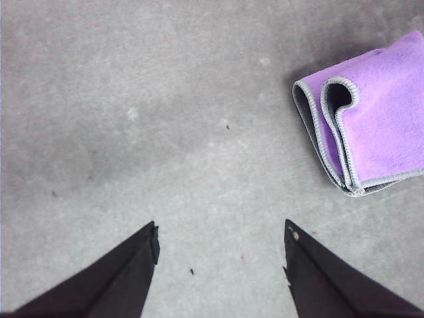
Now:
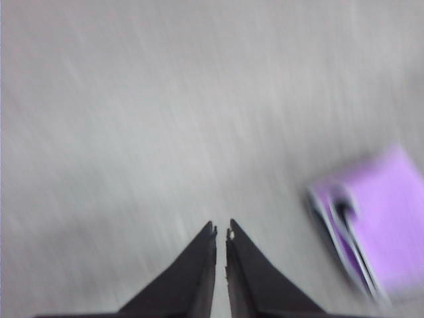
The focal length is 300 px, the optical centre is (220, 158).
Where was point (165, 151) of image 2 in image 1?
[115, 24]
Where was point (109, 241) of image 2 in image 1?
[47, 142]
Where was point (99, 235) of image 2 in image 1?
[33, 134]
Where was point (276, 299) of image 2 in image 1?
on the gripper
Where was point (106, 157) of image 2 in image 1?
[32, 28]
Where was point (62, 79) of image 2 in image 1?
out of view
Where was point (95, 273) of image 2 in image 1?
[32, 180]
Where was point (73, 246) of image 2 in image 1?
[0, 147]
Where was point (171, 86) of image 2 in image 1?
out of view
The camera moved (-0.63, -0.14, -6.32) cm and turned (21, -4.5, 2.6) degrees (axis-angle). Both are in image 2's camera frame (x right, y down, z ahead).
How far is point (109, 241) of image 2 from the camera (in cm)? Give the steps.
In image 1: (47, 142)
Lens distortion: small
Without the rotation = (47, 142) rotated by (-21, 4.5, -2.6) degrees = (71, 261)
Shift in x = 71 - 109 = -38 px
Pixels from centre = 71 - 220 = -149 px
Depth = (focal length * move right - pixels from centre * move ahead) / shift = (300 * (-0.63) - (-149) * (-6.32)) / (-38) = (-189 - 941.68) / (-38) = -1130.68 / (-38) = 29.8 cm
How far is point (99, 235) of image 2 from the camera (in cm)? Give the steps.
In image 1: (33, 134)
Lens distortion: small
Without the rotation = (33, 134) rotated by (-21, 4.5, -2.6) degrees = (59, 253)
Shift in x = 59 - 99 = -40 px
Pixels from centre = 59 - 220 = -161 px
Depth = (focal length * move right - pixels from centre * move ahead) / shift = (300 * (-0.63) - (-161) * (-6.32)) / (-40) = (-189 - 1017.52) / (-40) = -1206.52 / (-40) = 30.2 cm
